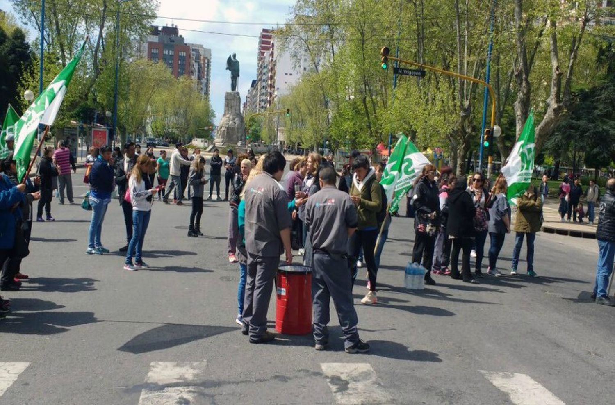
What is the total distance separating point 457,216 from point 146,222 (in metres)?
4.85

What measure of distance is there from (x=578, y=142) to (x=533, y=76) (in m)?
5.48

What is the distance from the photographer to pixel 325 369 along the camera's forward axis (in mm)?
5844

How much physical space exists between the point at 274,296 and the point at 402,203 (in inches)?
902

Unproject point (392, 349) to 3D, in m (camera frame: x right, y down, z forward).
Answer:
(0.84, 1.45, 6.60)

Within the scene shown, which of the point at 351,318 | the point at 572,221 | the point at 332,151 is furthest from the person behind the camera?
the point at 332,151

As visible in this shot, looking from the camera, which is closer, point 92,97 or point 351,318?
point 351,318

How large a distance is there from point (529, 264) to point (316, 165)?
4.33 metres

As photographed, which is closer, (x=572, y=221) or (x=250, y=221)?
(x=250, y=221)

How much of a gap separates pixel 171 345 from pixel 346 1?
4230 centimetres

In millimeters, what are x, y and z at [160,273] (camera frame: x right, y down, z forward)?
(-2217, 1070, 10062)

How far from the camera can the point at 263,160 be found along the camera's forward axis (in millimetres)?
6797

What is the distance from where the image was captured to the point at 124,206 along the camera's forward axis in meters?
11.1

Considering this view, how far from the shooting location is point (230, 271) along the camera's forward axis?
34.4 feet

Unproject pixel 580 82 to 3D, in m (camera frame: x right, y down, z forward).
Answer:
(19.57, -8.59, 47.91)

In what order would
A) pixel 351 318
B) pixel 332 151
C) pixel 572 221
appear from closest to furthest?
1. pixel 351 318
2. pixel 572 221
3. pixel 332 151

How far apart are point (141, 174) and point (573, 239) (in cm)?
1575

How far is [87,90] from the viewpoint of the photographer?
45156mm

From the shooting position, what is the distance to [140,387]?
525 cm

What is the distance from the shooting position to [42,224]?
14945 mm

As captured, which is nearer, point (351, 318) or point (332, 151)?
point (351, 318)

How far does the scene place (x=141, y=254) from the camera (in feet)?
35.5

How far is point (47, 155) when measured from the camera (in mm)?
16047
